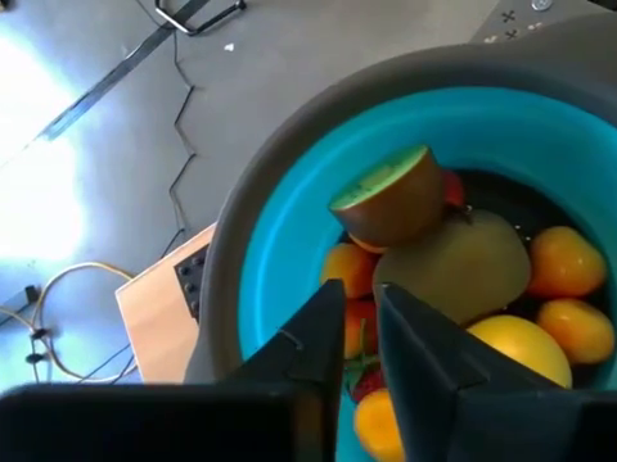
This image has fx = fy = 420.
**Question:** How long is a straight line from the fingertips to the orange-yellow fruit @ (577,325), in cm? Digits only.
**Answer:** 11.8

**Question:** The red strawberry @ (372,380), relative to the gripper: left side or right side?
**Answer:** right

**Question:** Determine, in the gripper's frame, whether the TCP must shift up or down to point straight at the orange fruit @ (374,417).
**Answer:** down

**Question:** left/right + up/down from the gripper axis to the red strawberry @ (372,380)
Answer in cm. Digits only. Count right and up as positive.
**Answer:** 1.3, -7.4

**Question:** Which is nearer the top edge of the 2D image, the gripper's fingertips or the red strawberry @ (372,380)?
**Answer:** the gripper's fingertips

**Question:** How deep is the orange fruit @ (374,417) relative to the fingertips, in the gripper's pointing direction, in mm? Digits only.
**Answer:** 45

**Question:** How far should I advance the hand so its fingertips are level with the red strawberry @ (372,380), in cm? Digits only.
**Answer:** 6.2

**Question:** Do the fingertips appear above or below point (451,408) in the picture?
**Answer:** above

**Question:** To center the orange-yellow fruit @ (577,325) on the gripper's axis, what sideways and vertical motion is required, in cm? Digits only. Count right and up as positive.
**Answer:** 9.7, -4.0

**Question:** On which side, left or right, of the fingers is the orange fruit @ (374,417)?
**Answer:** right

